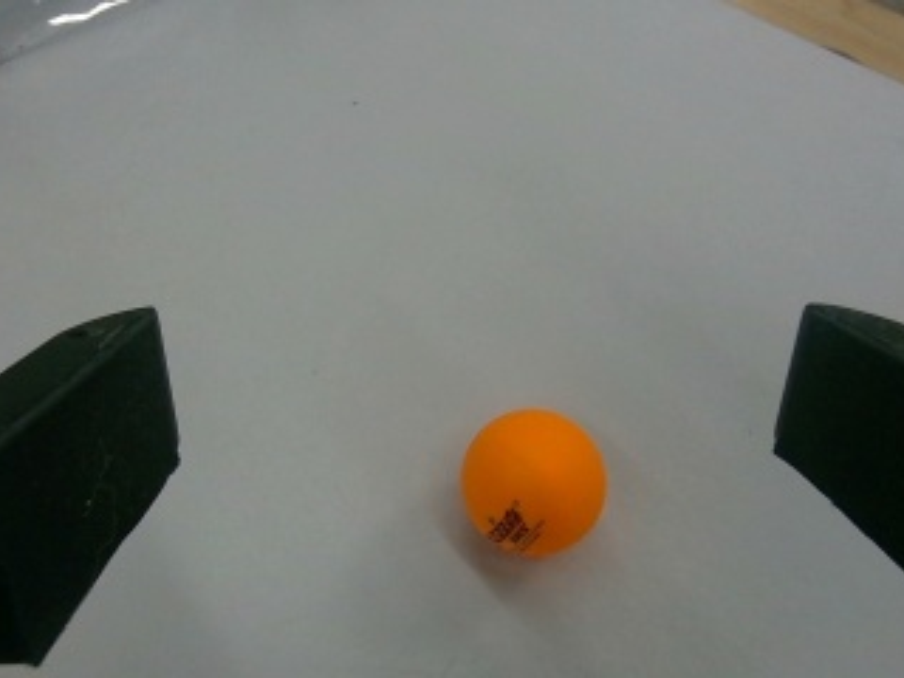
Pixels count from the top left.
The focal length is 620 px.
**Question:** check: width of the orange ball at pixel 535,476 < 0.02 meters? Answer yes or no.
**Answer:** No

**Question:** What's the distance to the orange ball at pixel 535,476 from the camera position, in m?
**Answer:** 0.155

